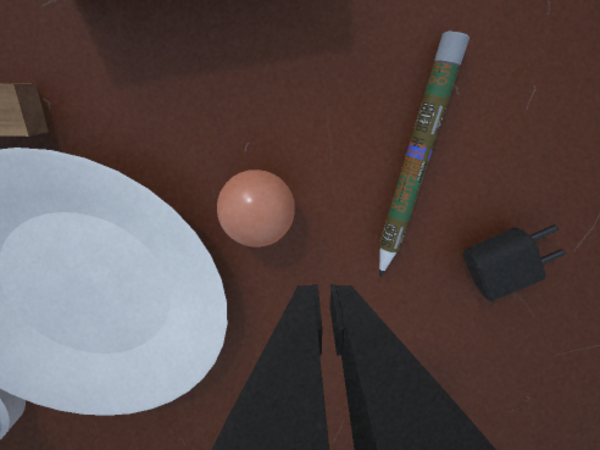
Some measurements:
Question: What depth does the camera see the charger at pixel (509, 262) at? Round it.
Answer: Looks like 20 centimeters.

Question: What depth would a depth sensor at the camera report for the ball at pixel (255, 207)? Round it.
Answer: It's roughly 17 centimeters from the lens.

Question: What is the depth value of pixel (228, 273)? Round it.
Answer: It's roughly 23 centimeters from the lens.

Question: ok so pixel (428, 327) and pixel (159, 132), which one is further away from the camera in this shot
Answer: It would be pixel (428, 327).

Question: Distance of the marker at pixel (422, 142) from the lens? Round it.
Answer: It's about 19 centimeters away.

Question: Is the camera closer to pixel (15, 444) than to pixel (331, 346)?
Answer: Nope

Question: Which has the larger depth value, the plate at pixel (95, 288) or pixel (3, 42)?
Answer: The farther one is the plate at pixel (95, 288).

Question: How far from the camera would you say pixel (367, 64) is? Round it.
Answer: Depth: 18 centimeters.

